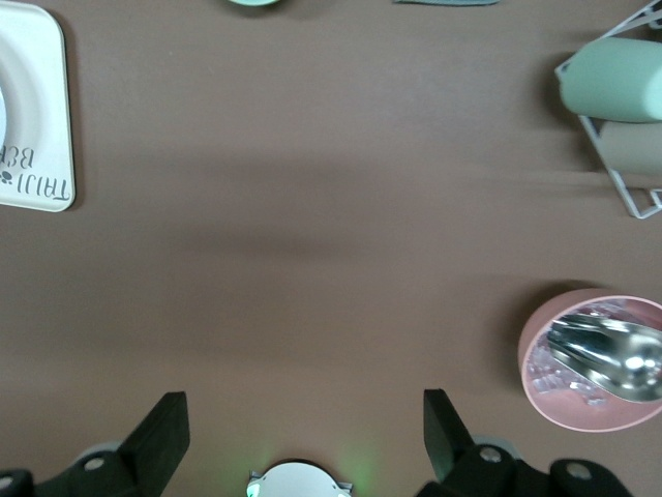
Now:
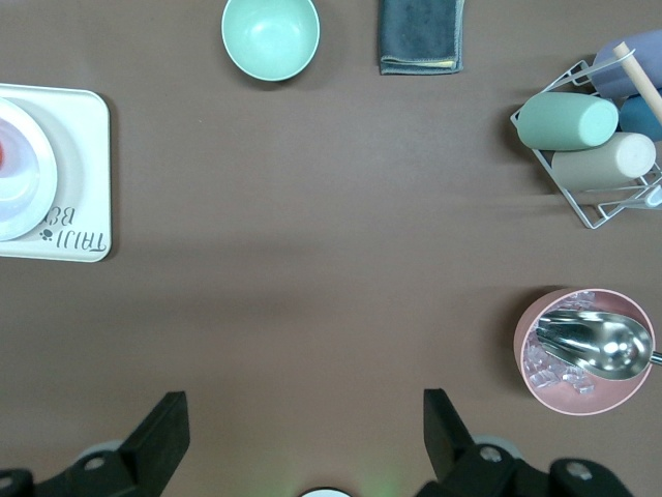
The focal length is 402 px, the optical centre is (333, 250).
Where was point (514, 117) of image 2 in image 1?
[561, 69]
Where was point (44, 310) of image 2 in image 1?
[11, 258]
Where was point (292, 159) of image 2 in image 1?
[278, 108]
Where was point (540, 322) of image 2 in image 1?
[554, 324]
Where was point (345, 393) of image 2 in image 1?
[327, 373]
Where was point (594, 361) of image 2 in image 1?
[610, 376]
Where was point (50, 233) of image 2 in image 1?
[9, 176]
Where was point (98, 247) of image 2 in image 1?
[62, 196]
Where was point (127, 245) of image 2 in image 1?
[94, 196]
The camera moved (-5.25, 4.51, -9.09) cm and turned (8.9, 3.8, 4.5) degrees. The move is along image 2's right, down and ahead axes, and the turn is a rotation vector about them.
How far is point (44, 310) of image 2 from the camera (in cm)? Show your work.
In image 1: (11, 258)
Lens distortion: small
With the camera's turn undone = (11, 258) rotated by (-8.9, -3.8, -4.5) degrees = (-39, 352)
Shift in x = -39 - 44 = -83 px
Pixels from centre = -39 - 333 = -372 px
Depth = (focal length * move right - pixels from centre * move ahead) / shift = (402 * (-5.25) - (-372) * (-9.09)) / (-83) = (-2110.5 - 3381.48) / (-83) = -5491.98 / (-83) = 66.2 cm
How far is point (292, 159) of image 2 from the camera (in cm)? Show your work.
In image 1: (278, 108)
Lens distortion: small
With the camera's turn undone = (278, 108) rotated by (-8.9, -3.8, -4.5) degrees = (245, 179)
Shift in x = 245 - 292 = -47 px
Pixels from centre = 245 - 333 = -88 px
Depth = (focal length * move right - pixels from centre * move ahead) / shift = (402 * (-5.25) - (-88) * (-9.09)) / (-47) = (-2110.5 - 799.92) / (-47) = -2910.42 / (-47) = 61.9 cm
